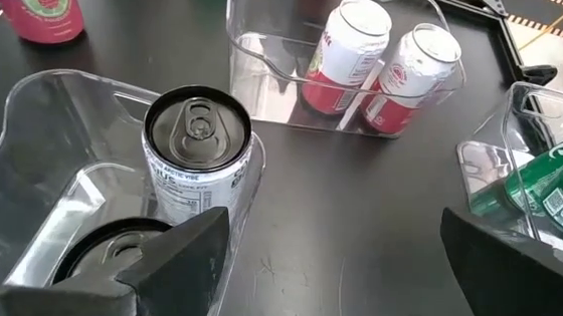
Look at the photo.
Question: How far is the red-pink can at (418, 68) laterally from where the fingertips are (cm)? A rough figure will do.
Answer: 10 right

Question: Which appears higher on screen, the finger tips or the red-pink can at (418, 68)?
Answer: the red-pink can at (418, 68)

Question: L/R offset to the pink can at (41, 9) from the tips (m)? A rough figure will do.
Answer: 0.26 left

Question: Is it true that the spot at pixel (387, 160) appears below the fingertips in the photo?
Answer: no

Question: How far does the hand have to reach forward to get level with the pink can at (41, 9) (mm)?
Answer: 244

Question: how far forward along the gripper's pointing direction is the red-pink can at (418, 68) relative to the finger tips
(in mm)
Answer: 241

